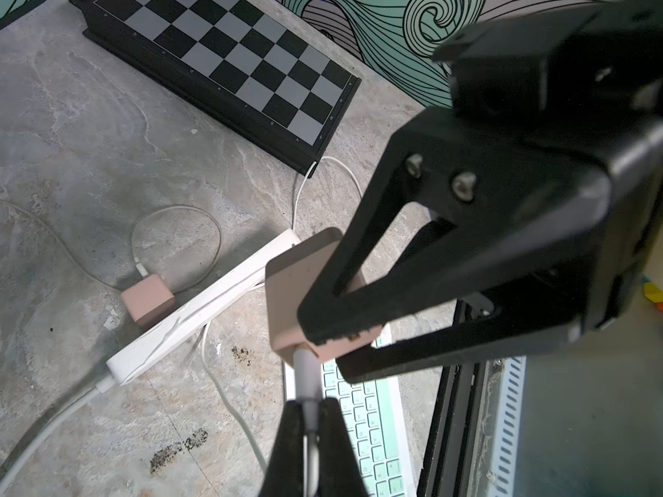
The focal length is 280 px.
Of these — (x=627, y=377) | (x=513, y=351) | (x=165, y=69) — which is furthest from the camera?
(x=627, y=377)

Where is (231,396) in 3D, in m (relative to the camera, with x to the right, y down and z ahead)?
(-0.111, 0.151, 0.293)

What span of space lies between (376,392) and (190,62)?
46.3 cm

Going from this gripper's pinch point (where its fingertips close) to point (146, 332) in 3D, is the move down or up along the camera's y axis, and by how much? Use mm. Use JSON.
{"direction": "down", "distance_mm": 24}

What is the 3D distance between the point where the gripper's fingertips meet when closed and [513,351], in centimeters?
7.2

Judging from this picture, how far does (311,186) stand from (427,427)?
0.340 metres

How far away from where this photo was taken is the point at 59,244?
27.3cm

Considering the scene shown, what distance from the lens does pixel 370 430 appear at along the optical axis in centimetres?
33.6

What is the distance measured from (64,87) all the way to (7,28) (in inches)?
3.91

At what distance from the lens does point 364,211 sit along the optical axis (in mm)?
102

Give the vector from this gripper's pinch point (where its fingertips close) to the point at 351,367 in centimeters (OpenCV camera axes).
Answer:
(1.5, -0.9, 1.3)

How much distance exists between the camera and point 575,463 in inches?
17.08

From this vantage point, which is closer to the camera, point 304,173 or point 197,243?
point 197,243

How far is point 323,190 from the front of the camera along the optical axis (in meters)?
0.417

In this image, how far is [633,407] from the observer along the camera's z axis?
20.26 inches

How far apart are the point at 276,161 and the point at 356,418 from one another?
33.4cm

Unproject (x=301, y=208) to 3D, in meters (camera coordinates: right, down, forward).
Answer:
(-0.045, -0.053, 0.394)

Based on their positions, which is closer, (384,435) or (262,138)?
(384,435)

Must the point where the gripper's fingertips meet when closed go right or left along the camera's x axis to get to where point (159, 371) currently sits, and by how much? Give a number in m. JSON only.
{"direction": "left", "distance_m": 0.172}

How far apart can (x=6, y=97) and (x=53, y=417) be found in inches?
13.44

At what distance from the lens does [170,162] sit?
0.344 meters

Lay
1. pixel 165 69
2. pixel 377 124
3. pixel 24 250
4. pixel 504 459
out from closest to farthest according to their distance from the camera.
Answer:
pixel 24 250
pixel 165 69
pixel 504 459
pixel 377 124

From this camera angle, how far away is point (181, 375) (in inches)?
11.07

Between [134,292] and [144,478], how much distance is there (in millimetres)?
165

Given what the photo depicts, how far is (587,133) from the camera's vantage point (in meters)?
0.067

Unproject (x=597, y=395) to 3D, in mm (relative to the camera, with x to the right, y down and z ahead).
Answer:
(434, 227, 493)

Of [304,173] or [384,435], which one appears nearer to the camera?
[384,435]
